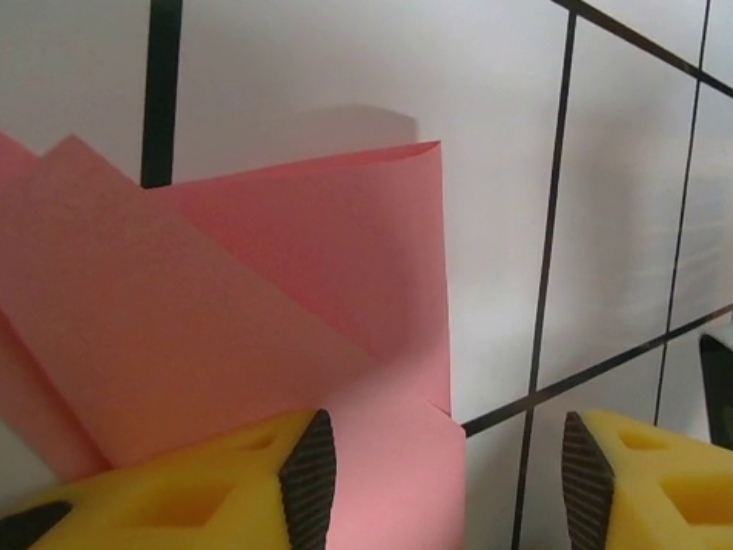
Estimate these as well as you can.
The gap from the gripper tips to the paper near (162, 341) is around 0.044m.
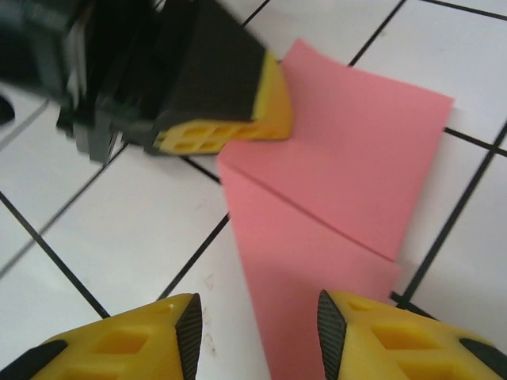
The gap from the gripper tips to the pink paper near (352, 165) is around 0.109m.
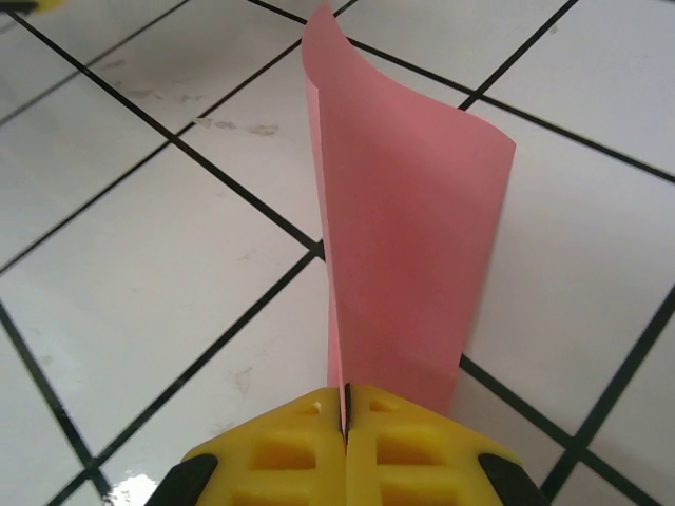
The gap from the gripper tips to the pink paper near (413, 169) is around 0.092m.
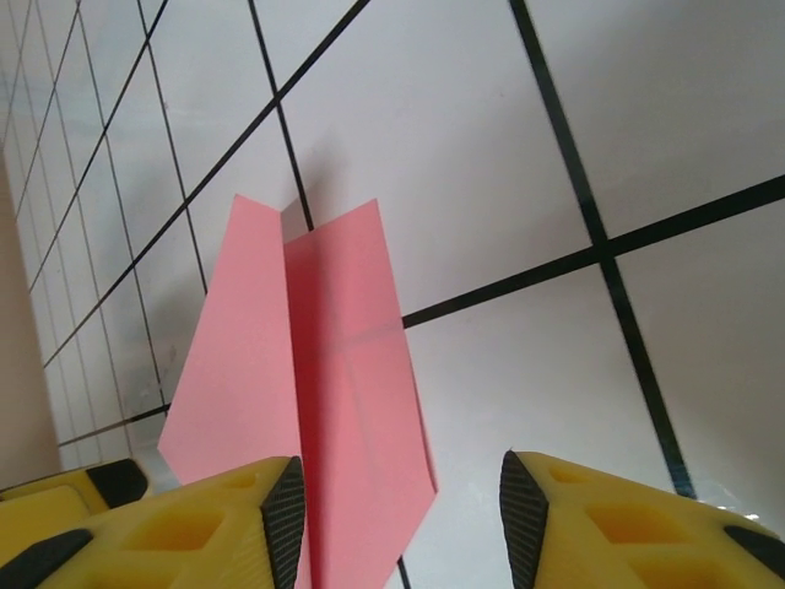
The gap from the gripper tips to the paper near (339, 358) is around 0.091m.
